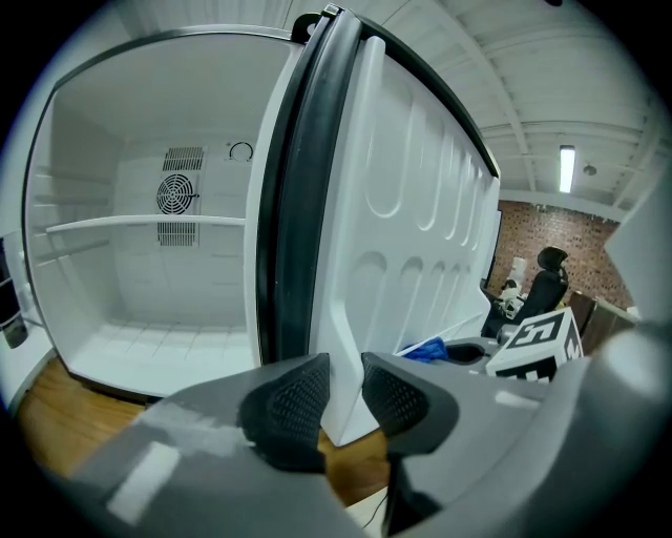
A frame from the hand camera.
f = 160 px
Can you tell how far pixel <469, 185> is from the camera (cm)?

18.3 cm.

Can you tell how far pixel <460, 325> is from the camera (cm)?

27.9 cm.

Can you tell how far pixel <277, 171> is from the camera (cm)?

7.5 cm.

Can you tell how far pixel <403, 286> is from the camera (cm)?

16.4 cm.

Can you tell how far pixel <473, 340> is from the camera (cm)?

17.4 cm.

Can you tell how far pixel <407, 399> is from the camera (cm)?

6.7 cm.

